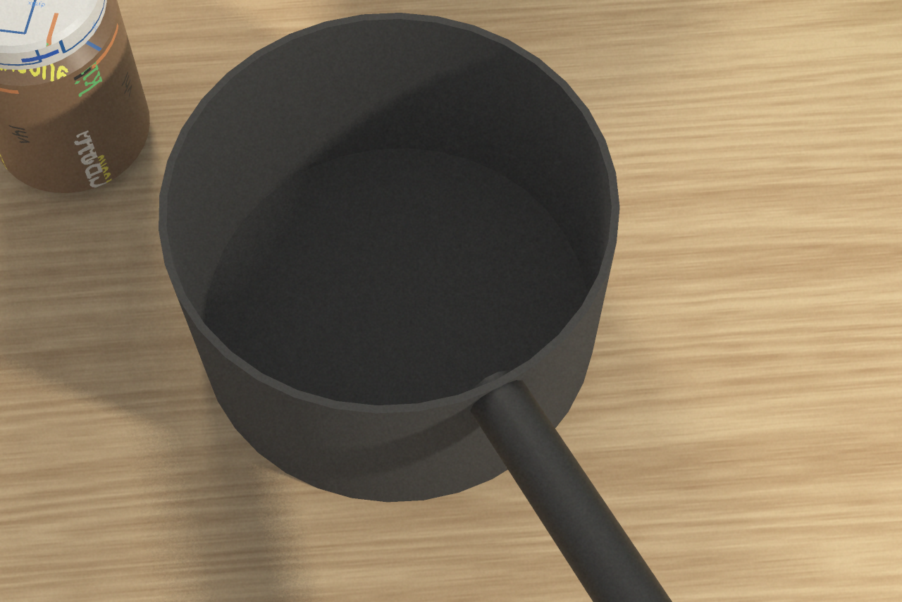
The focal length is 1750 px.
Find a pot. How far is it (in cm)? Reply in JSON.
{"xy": [404, 268], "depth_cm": 73.7}
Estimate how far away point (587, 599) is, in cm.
67.6
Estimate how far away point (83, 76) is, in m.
0.69
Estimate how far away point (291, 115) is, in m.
0.72
